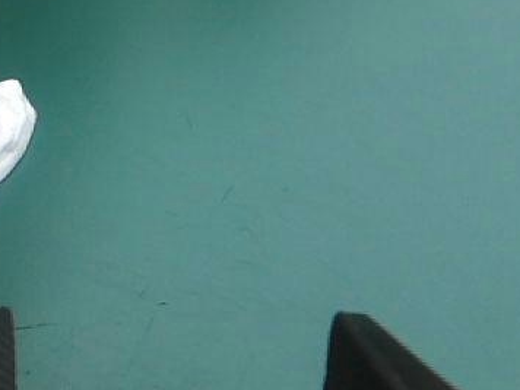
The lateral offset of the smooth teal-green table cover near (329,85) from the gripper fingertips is eleven centimetres to the right.
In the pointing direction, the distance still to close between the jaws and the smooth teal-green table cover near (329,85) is thirty-seven centimetres.
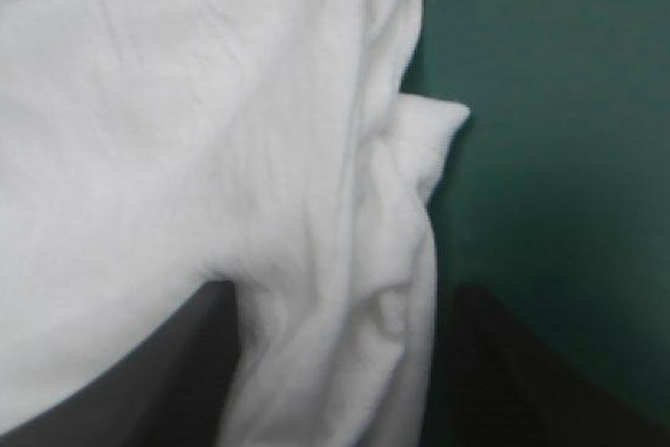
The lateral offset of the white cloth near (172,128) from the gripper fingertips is four centimetres to the left.
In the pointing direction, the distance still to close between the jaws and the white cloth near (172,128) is three centimetres.
